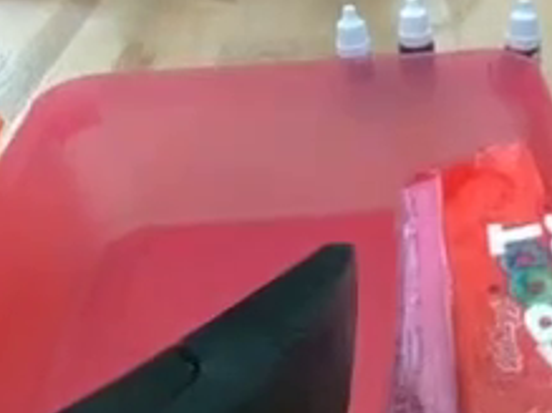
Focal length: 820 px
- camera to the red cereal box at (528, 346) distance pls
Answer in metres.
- 0.109 meters
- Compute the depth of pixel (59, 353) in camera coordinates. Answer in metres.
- 0.306 meters
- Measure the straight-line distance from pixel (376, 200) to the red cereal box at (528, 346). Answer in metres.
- 0.224 meters
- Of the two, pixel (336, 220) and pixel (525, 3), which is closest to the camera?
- Pixel (336, 220)
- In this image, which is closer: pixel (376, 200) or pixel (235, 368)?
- Pixel (235, 368)
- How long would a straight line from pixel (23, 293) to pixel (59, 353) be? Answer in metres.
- 0.027 meters
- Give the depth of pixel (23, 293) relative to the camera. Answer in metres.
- 0.294 meters
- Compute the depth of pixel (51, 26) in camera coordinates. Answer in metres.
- 0.548 meters
